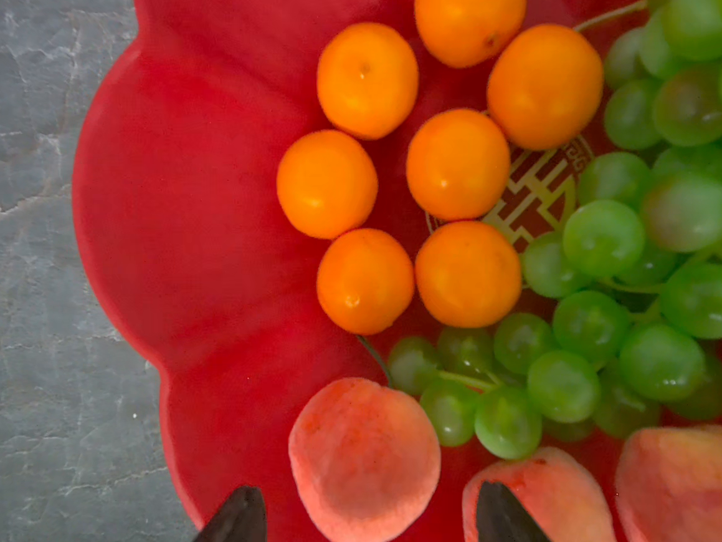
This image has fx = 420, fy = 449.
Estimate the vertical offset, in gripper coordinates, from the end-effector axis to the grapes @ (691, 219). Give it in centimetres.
5.3 centimetres up.
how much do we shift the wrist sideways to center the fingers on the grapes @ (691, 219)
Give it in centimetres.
7.7 centimetres to the right.
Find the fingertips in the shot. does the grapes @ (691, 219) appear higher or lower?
Higher.
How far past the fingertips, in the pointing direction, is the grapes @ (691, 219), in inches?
1.2 inches.
